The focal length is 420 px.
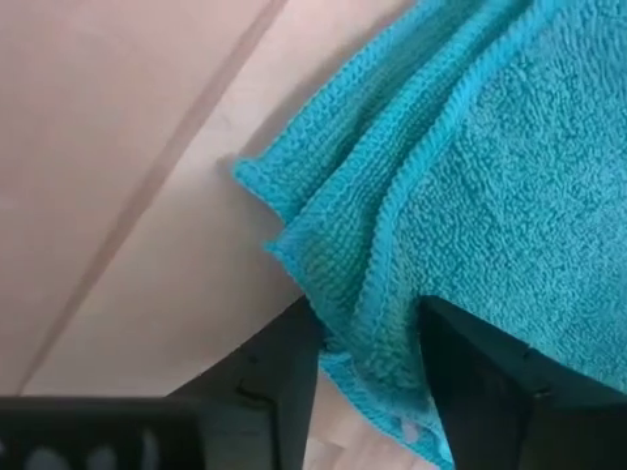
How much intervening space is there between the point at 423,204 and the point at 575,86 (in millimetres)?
61

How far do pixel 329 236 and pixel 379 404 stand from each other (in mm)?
45

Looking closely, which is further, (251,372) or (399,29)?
(399,29)

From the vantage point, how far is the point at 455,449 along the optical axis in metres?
0.082

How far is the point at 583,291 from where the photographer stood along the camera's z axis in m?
0.133

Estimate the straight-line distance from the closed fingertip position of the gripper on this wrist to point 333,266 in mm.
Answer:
23

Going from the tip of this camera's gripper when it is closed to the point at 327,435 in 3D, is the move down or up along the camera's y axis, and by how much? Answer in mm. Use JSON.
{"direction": "down", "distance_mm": 36}

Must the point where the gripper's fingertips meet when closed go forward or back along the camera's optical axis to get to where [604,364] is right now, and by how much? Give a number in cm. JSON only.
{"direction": "forward", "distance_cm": 3.2}

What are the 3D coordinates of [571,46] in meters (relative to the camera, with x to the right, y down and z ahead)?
(0.071, -0.052, 0.114)

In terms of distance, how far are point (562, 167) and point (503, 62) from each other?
0.038m

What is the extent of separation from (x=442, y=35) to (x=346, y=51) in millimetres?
27

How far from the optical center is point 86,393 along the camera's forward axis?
0.270ft

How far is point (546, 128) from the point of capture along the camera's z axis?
11.5cm

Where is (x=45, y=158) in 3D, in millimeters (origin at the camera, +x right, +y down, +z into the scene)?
(-43, -12, 69)

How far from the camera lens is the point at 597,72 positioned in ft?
0.394

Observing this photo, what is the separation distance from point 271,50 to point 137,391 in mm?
73

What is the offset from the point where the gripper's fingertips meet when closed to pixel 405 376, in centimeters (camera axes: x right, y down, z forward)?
(0.8, 1.5, -0.6)

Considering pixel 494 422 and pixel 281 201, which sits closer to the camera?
pixel 494 422

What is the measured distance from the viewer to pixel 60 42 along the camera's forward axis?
0.066 metres

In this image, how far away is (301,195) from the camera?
8.9 cm

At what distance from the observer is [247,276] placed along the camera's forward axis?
92 mm

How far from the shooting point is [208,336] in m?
0.092

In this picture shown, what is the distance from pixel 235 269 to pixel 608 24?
0.125 m

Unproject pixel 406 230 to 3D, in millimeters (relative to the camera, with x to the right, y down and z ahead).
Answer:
(22, -1, 100)

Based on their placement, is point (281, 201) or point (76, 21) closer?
point (76, 21)
